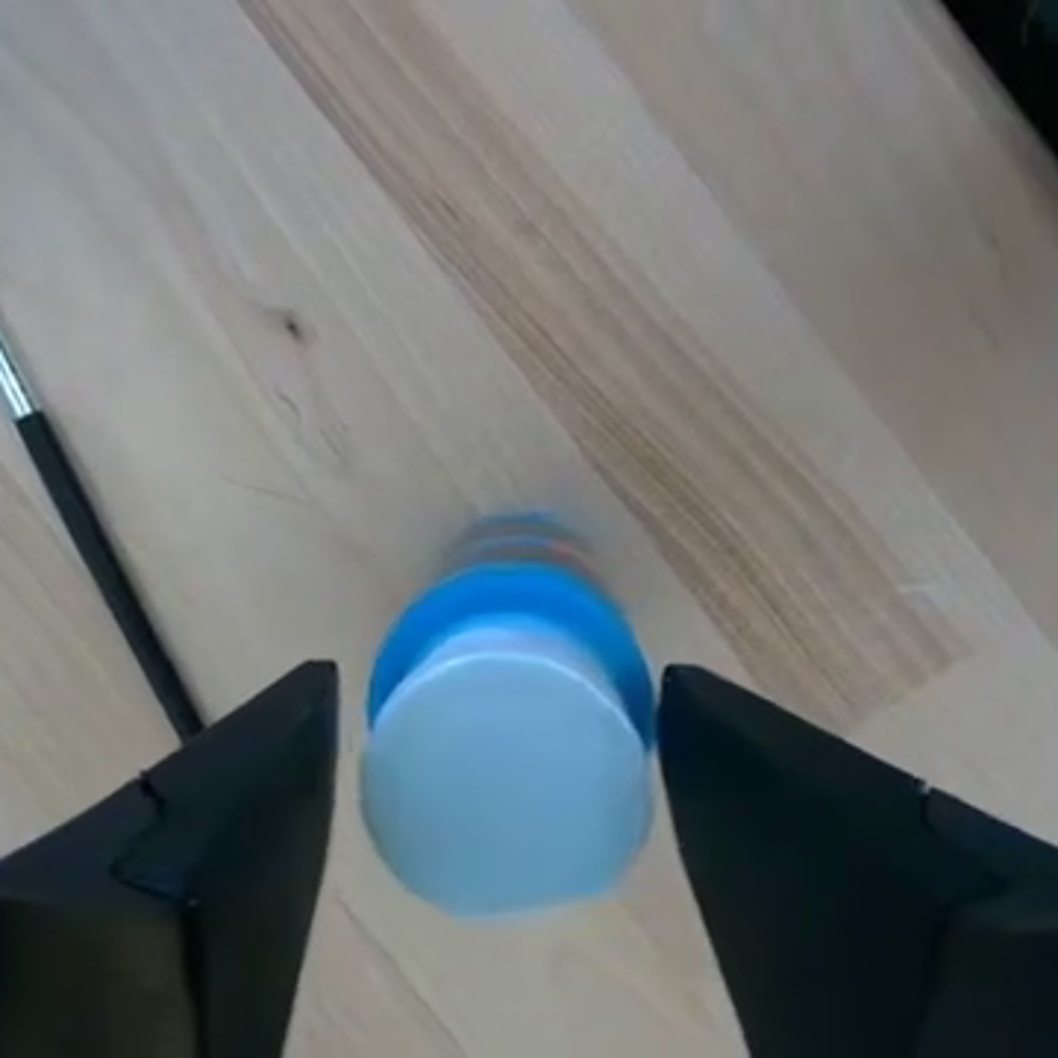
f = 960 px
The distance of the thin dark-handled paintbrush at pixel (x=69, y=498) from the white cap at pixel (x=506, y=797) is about thirteen centimetres.
